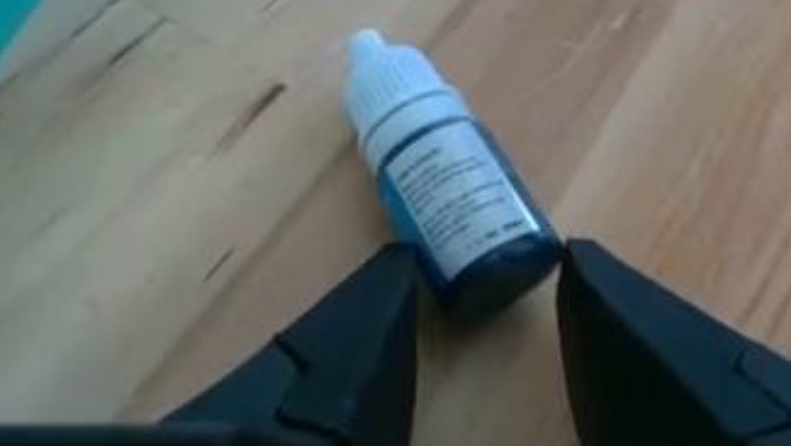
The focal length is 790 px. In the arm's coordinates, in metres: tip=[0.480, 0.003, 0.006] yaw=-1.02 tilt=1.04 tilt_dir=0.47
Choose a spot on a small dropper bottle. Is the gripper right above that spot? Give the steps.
Small dropper bottle: pixel (446, 181)
Spot straight below the gripper: (493, 282)
Gap right in the picture: about -0.008 m
Gap up in the picture: about 0.008 m
Picture right, in the arm's axes = (cos(yaw), sin(yaw)) = (cos(-1.02), sin(-1.02)) = (0.523, -0.852)
Picture up, in the arm's axes = (-sin(yaw), cos(yaw)) = (0.852, 0.523)
Move = gap right * picture right + gap up * picture up = -0.008 * (0.523, -0.852) + 0.008 * (0.852, 0.523) = (0.003, 0.011) m
New position = tip + move = (0.480, 0.003) + (0.003, 0.011) = (0.483, 0.014) m
Length of the move = sqrt(0.003^2 + 0.011^2) = 0.011 m
Lined up (within 0.02 m)? 0.011 < 0.02, so yes
